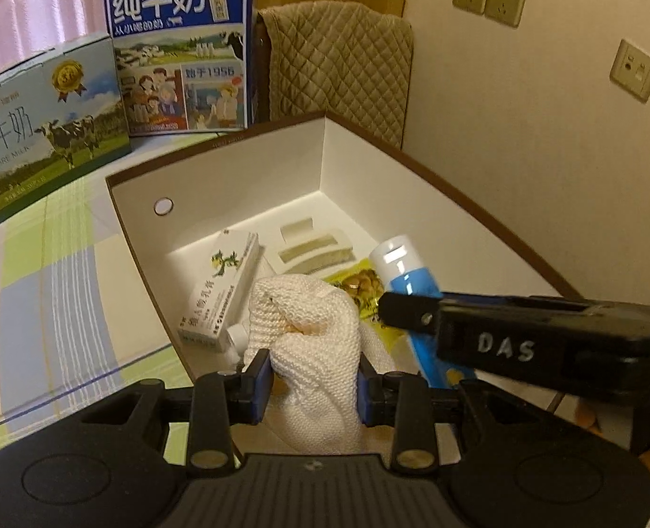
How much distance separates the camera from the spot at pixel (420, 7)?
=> Depth: 64.9 cm.
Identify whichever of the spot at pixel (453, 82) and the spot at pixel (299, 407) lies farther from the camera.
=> The spot at pixel (453, 82) is further away.
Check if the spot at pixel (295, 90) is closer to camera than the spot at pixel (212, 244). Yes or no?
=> no
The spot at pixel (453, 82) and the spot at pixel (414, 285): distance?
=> Approximately 71.1 cm.
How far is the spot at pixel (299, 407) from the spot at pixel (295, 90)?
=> It comes to 62.4 cm.
